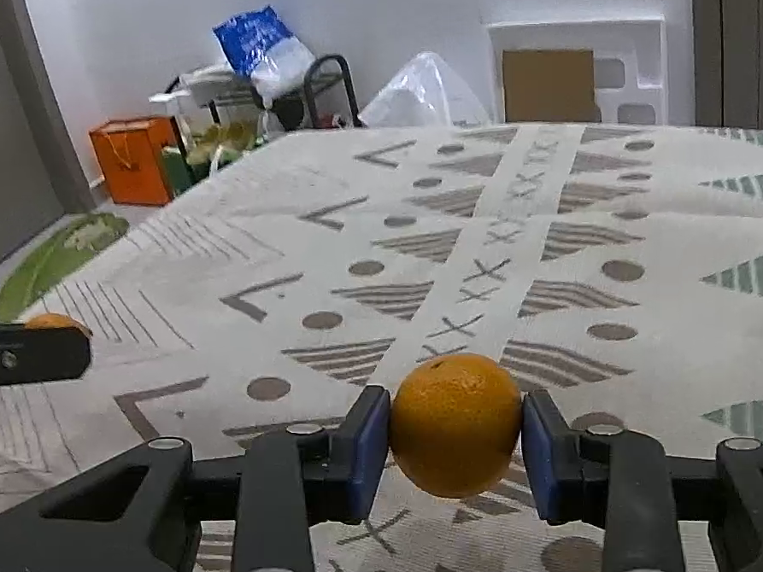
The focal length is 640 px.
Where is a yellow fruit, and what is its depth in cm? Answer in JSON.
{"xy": [458, 407], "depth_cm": 12.5}
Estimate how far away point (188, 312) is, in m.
0.31
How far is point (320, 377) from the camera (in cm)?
24.4
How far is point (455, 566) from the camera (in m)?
0.17
